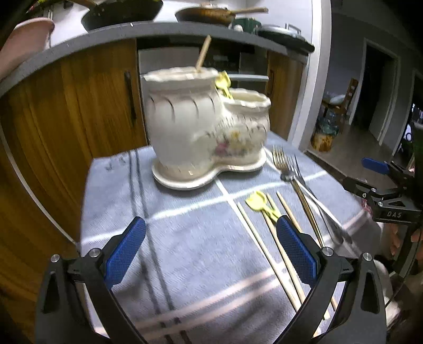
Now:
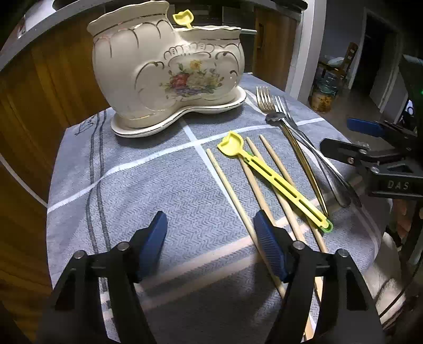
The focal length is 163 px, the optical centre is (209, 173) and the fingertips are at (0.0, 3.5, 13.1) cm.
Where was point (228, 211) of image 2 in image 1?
[257, 252]
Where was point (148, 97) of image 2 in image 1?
[196, 158]
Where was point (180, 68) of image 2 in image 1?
[224, 137]
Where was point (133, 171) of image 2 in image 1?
[178, 218]
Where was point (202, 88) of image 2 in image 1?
[236, 152]
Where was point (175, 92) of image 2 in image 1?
[216, 155]
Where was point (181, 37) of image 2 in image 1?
[226, 108]
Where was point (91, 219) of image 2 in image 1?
[144, 256]
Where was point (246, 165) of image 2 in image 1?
[268, 217]
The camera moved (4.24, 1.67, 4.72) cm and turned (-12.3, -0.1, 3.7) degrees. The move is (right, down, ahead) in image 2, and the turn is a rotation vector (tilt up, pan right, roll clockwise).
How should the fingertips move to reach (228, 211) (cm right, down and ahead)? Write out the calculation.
In image 1: (257, 252)
Lens distortion: too large to triangulate
Depth ≈ 13.0 cm
Right of the camera = (x - centre x) * depth / focal length = (228 - 209) * 13.0 / 163 = 1.5 cm
Down from the camera = (y - centre y) * depth / focal length = (211 - 173) * 13.0 / 163 = 3.0 cm
From the fingertips = (right, down, depth) - fingertips = (1.5, 3.0, 13.0) - (0.0, 3.5, 13.1) = (1.5, -0.5, -0.1) cm
Between the fingers? yes
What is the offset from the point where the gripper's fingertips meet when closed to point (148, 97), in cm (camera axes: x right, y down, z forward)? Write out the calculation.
In image 1: (196, 158)
Lens distortion: too large to triangulate
Depth ≈ 13.7 cm
Right of the camera ≈ -5.9 cm
Down from the camera ≈ -7.3 cm
From the fingertips = (right, down, depth) - fingertips = (-5.9, -7.3, 13.7) - (0.0, 3.5, 13.1) = (-5.9, -10.8, 0.6) cm
Between the fingers? no
